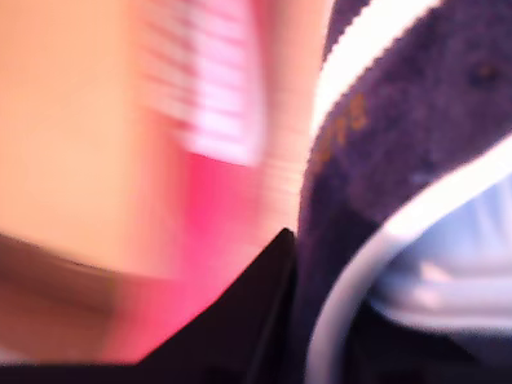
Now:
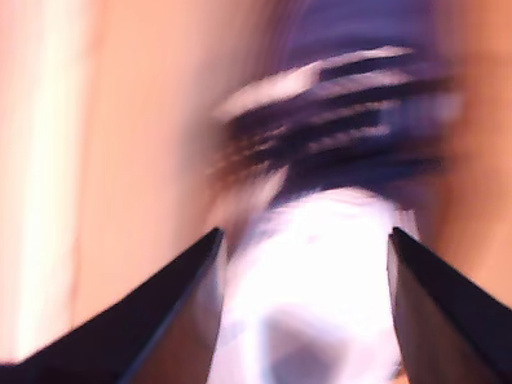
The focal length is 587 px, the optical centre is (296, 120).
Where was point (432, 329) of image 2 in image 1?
on the gripper
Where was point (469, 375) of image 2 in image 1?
on the gripper
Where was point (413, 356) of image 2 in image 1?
on the gripper
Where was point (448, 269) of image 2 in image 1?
on the gripper
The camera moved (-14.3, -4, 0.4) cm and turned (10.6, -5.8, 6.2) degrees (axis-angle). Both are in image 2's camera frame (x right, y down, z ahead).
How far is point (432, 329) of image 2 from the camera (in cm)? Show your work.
Same point in image 1: it moves with the camera, so can't triangulate
Depth ≈ 10.0 cm
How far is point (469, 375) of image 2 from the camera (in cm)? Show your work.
Same point in image 1: it moves with the camera, so can't triangulate
Depth ≈ 8.5 cm
